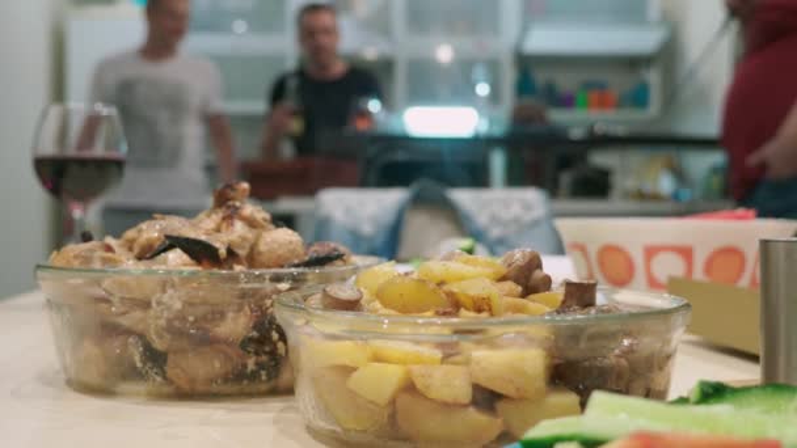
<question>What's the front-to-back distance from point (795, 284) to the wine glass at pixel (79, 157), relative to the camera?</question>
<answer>22.9 inches.</answer>
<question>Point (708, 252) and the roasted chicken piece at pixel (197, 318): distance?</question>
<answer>17.1 inches.</answer>
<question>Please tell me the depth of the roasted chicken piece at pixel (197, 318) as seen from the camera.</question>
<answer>33.1 inches.</answer>
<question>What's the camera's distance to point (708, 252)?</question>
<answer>42.7 inches.</answer>
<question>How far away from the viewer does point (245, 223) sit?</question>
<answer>35.2 inches.</answer>
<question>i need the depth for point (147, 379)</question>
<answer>33.6 inches.</answer>
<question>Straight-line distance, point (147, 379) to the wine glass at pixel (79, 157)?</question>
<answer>19.9 inches.</answer>
